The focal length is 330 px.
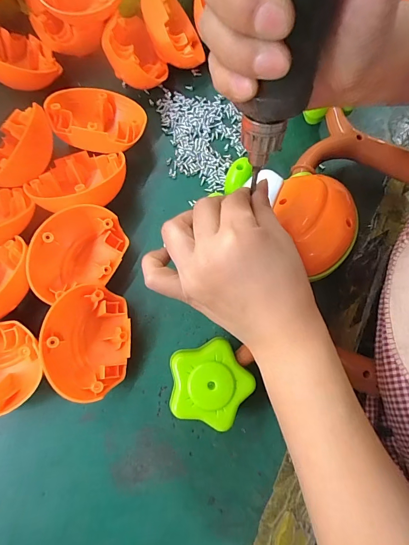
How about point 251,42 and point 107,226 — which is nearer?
point 251,42

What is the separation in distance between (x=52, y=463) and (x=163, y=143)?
318mm

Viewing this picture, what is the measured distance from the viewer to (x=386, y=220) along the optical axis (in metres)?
0.338

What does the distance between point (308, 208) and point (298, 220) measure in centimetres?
1.2

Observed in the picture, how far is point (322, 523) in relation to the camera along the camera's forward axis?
18.0cm

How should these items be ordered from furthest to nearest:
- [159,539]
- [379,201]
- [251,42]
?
[379,201]
[159,539]
[251,42]

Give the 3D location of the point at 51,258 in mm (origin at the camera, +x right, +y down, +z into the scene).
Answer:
(-139, -12, 297)

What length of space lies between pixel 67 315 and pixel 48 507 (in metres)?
0.155

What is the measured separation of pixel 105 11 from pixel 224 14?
0.813 ft

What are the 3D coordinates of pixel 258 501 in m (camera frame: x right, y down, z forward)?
(0.044, 0.190, 0.271)

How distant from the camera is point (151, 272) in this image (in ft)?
0.685

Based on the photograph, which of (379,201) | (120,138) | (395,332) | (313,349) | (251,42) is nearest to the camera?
(251,42)

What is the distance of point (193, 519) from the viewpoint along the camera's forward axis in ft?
0.875

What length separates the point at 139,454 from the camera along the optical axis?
0.276 metres

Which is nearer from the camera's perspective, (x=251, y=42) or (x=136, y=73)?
(x=251, y=42)

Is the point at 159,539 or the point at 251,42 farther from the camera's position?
the point at 159,539

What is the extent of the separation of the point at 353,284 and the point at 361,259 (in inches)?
1.07

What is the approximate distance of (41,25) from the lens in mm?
320

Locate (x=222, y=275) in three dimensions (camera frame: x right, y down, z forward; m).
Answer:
(0.010, 0.002, 0.186)

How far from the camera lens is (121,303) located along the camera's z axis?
292 millimetres

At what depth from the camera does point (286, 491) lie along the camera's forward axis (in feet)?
0.893

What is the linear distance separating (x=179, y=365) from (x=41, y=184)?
0.673ft

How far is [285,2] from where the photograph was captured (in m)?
0.124
